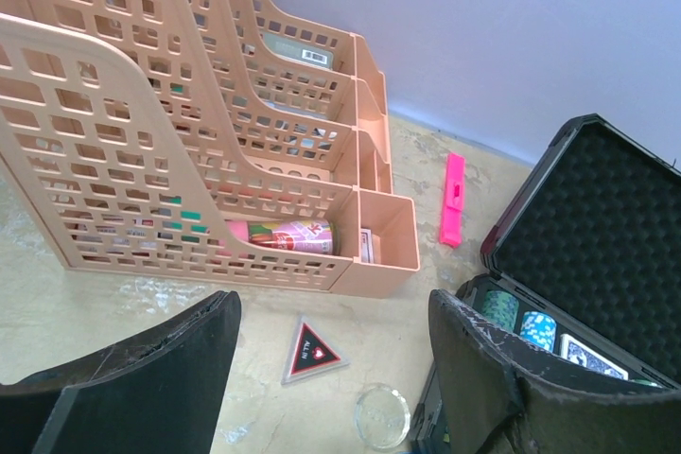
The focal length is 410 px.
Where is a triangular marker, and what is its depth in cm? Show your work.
Pixel: (316, 358)
Opposite edges: (281, 382), (325, 339)
Size in the image = √((325 - 281)² + (382 - 339)²) = 62 px
True size ≈ 5.8 cm
Depth = focal length · true size / size in the image = 410 · 5.8 / 62 = 38.4 cm
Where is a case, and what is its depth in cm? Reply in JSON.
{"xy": [617, 243], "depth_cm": 48.7}
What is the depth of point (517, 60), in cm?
54.1
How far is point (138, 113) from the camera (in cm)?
20.4
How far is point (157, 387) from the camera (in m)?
0.084
